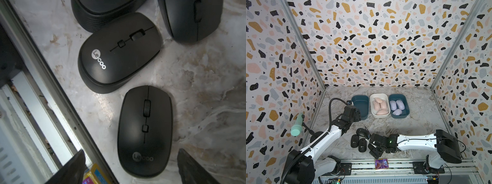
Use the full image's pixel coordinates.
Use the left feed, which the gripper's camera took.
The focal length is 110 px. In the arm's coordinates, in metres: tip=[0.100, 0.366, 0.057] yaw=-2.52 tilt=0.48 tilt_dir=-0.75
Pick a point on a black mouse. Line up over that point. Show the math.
Black mouse: pixel (143, 130)
Going straight down, the gripper lands at: (133, 148)
Offset right in the picture ~ 0.010 m
Offset up in the picture ~ 0.017 m
Picture right, in the arm's axes = (cos(yaw), sin(yaw)) = (cos(-2.52), sin(-2.52)) = (-0.813, -0.582)
Picture up, in the arm's axes = (-sin(yaw), cos(yaw)) = (0.582, -0.813)
Move = offset right * picture right + offset up * picture up = 0.010 * (-0.813, -0.582) + 0.017 * (0.582, -0.813) = (0.002, -0.020) m
Goal = tip + move = (0.100, 0.366) + (0.002, -0.020) = (0.102, 0.346) m
Distance to move = sqrt(0.002**2 + (-0.020)**2) = 0.02010 m
Lined up to begin with (within 0.02 m)? 0.02010 >= 0.02, so no
